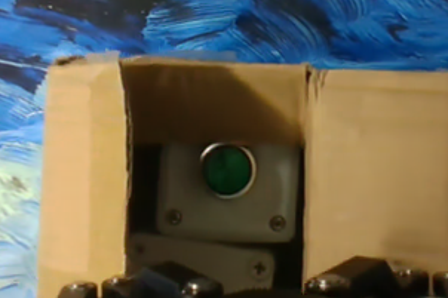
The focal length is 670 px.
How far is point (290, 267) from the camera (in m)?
0.336
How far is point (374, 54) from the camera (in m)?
0.412
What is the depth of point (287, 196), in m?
0.333
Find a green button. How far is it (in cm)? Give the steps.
Pixel: (227, 160)
Edges: (227, 146), (227, 196)
Size in pixels = 196 - 146 = 50 px
Real size: about 2.5 cm
Depth = focal length * real size / size in pixels = 670 * 2.5 / 50 = 33.5 cm
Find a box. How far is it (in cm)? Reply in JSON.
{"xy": [368, 117], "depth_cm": 26.7}
